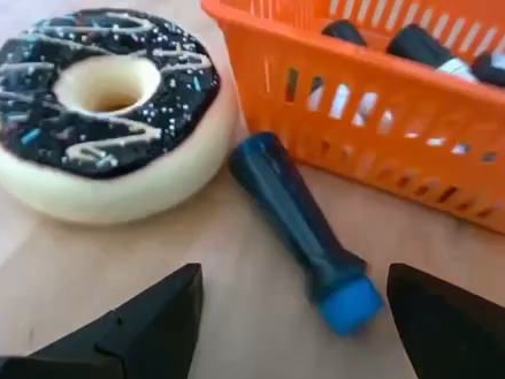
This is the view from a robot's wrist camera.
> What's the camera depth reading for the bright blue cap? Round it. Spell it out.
ten centimetres
